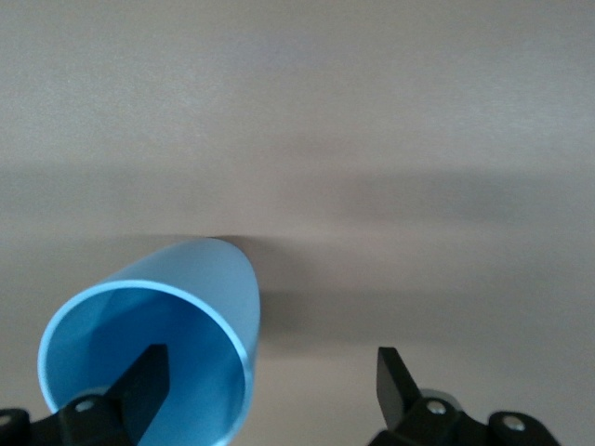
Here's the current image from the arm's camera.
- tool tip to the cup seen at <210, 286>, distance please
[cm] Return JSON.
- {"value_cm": 4.9}
